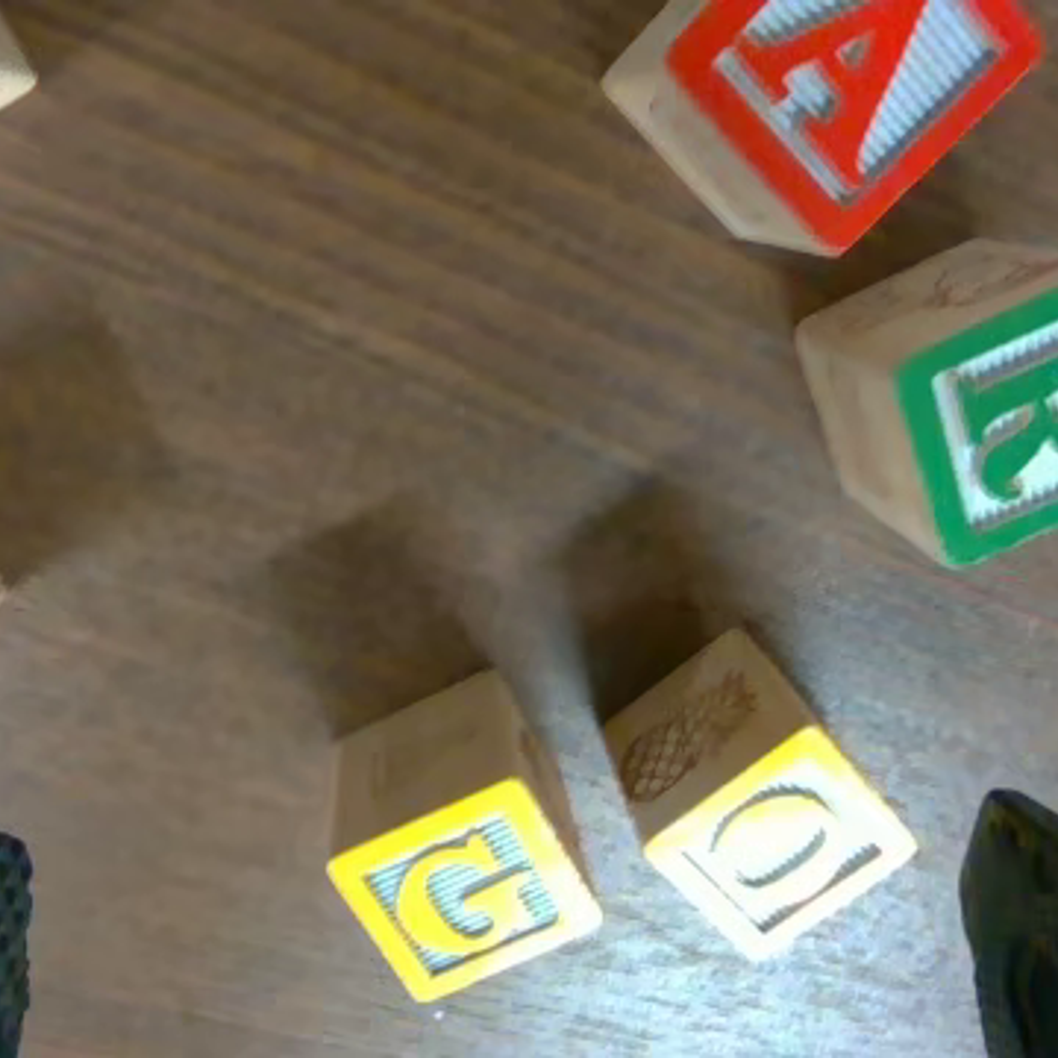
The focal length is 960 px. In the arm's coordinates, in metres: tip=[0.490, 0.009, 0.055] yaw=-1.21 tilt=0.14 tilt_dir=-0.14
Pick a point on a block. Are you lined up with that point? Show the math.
Block: pixel (454, 868)
Going straight down, the gripper lands at: (435, 617)
Error right in the image ≈ 0.001 m
Error up in the image ≈ -0.025 m
Image right, in the arm's axes = (cos(yaw), sin(yaw)) = (cos(-1.21), sin(-1.21)) = (0.353, -0.936)
Image up, in the arm's axes = (-sin(yaw), cos(yaw)) = (0.936, 0.353)
Move = error right · image right + error up · image up = 0.001 · (0.353, -0.936) + (-0.025) · (0.936, 0.353) = (-0.023, -0.010) m
Target = tip + move = (0.490, 0.009) + (-0.023, -0.010) = (0.467, -0.001) m
Length of the move = √((-0.023)² + (-0.010)²) = 0.025 m
Lined up (within 0.02 m)? 0.025 ≥ 0.02, so no
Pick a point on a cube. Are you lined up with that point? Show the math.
Cube: pixel (774, 839)
Going straight down, the gripper lands at: (435, 617)
Error right in the image ≈ 0.047 m
Error up in the image ≈ -0.023 m
Image right, in the arm's axes = (cos(yaw), sin(yaw)) = (cos(-1.21), sin(-1.21)) = (0.353, -0.936)
Image up, in the arm's axes = (-sin(yaw), cos(yaw)) = (0.936, 0.353)
Move = error right · image right + error up · image up = 0.047 · (0.353, -0.936) + (-0.023) · (0.936, 0.353) = (-0.005, -0.052) m
Target = tip + move = (0.490, 0.009) + (-0.005, -0.052) = (0.485, -0.043) m
Length of the move = √((-0.005)² + (-0.052)²) = 0.052 m
Lined up (within 0.02 m)? 0.052 ≥ 0.02, so no
